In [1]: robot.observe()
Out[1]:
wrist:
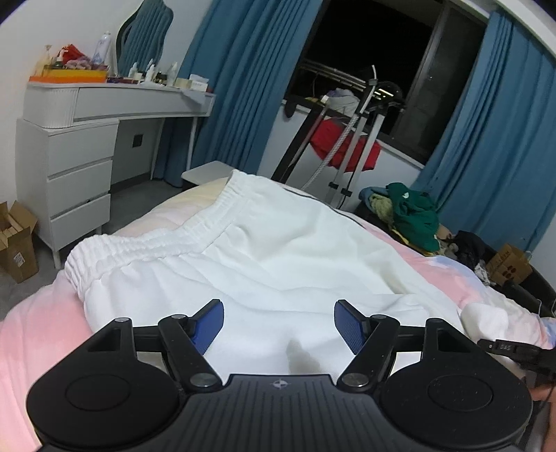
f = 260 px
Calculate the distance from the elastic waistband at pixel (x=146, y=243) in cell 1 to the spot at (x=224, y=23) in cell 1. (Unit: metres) 2.25
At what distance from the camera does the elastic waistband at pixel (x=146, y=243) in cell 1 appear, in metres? 0.24
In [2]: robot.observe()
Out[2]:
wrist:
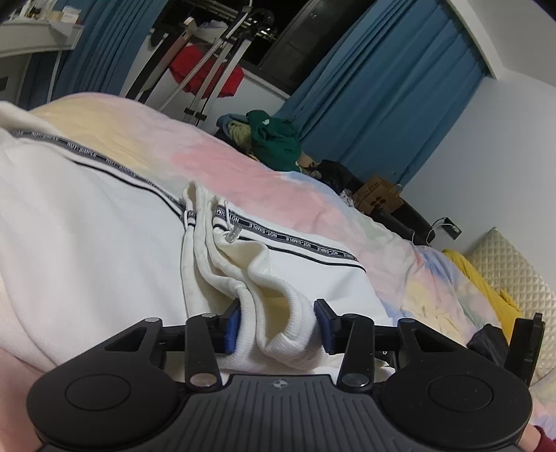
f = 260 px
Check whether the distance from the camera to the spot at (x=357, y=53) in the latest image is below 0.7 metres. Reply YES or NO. NO
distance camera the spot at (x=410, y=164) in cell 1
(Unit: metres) 1.67
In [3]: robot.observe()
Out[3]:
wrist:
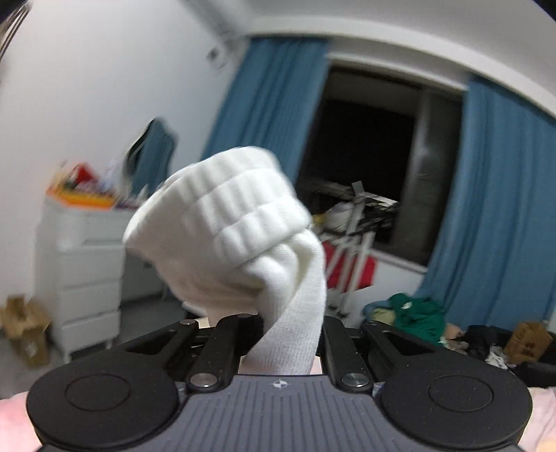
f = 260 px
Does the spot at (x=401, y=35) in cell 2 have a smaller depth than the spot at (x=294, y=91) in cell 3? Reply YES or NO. YES
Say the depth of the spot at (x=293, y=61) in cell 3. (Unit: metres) 2.04
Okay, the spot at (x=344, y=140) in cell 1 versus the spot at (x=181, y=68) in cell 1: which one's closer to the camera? spot at (x=344, y=140) in cell 1
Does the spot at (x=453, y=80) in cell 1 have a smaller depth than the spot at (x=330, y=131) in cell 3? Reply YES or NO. YES
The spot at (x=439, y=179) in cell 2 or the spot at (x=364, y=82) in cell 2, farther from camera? spot at (x=439, y=179) in cell 2
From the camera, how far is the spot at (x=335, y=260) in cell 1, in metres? 0.46
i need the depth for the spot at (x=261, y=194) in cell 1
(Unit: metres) 0.44
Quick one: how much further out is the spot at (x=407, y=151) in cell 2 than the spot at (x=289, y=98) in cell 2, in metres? 0.32
